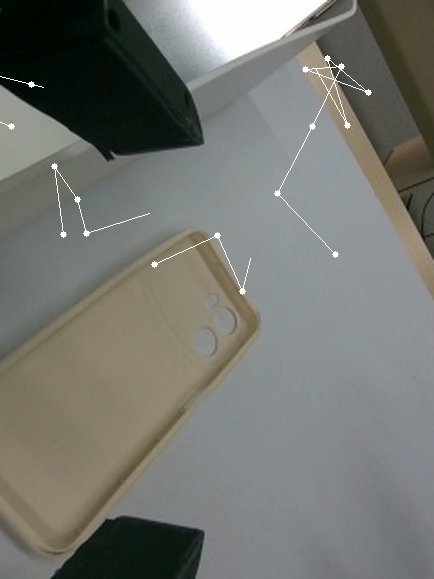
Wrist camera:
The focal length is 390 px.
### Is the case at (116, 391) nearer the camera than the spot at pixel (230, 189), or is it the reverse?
The case at (116, 391), I think.

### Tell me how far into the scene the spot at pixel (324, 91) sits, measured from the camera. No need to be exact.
I'd estimate 17 inches.

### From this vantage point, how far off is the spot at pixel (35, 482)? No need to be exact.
It's roughly 6 inches from the lens.

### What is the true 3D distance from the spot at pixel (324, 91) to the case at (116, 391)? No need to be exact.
Looks like 16 inches.

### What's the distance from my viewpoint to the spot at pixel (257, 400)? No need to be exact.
Approximately 10 inches.

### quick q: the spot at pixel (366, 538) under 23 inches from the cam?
Yes

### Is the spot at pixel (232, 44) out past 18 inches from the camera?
No

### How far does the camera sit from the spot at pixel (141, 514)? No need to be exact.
I'd estimate 7 inches.

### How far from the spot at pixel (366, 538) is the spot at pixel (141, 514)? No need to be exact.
They're about 8 inches apart.

